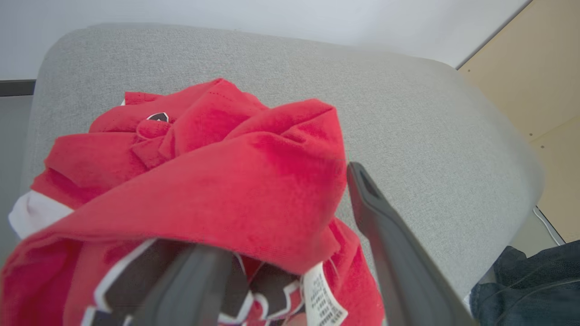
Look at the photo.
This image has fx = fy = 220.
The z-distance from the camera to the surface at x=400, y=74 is 462 mm.
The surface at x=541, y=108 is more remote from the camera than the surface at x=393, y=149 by 599 mm.
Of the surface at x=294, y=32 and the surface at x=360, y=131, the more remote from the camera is the surface at x=294, y=32.
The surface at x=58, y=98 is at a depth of 213 mm.
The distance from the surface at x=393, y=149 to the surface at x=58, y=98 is 394 mm.
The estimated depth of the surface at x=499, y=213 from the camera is 379 mm.
